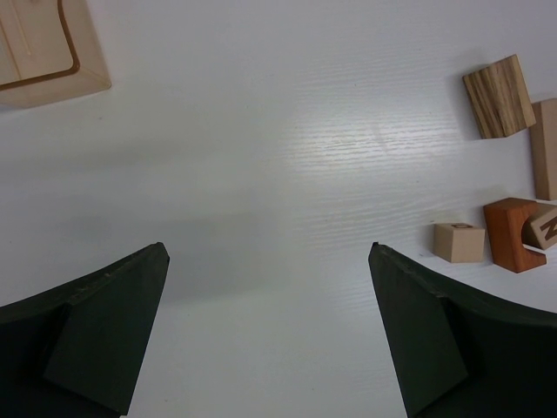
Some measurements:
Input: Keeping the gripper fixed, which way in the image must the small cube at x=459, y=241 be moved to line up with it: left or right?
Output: Left
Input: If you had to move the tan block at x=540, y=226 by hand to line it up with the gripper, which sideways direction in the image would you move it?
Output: Left
